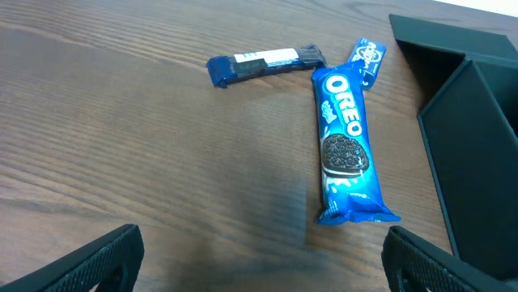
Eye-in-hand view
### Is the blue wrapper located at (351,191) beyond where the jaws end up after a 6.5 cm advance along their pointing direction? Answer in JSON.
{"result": true}

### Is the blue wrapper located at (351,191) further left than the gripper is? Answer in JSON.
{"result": false}

